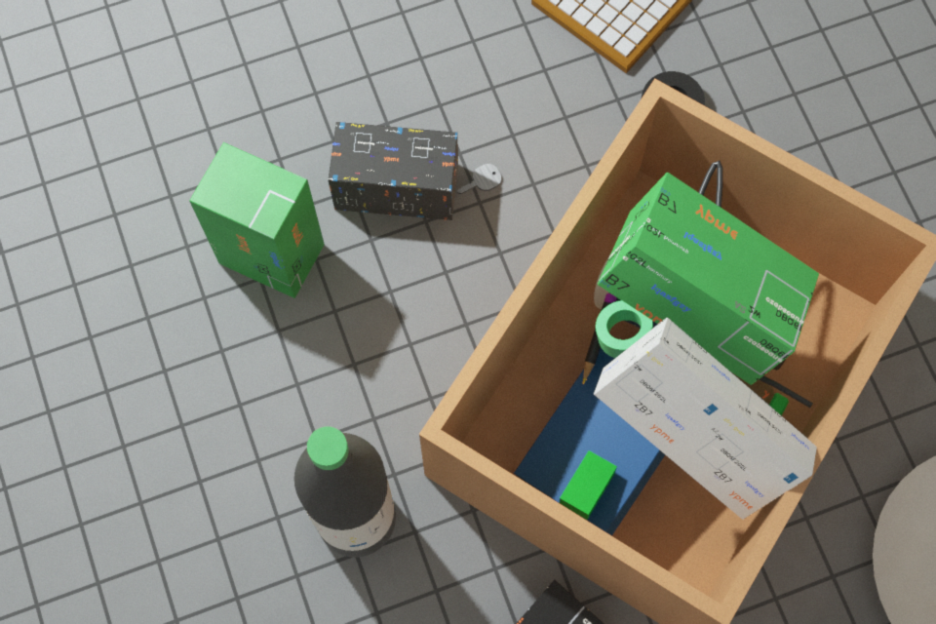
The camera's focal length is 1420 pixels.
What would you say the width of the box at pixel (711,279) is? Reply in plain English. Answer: Somewhere near 0.11 meters.
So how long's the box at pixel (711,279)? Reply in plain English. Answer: 0.18 meters end to end.
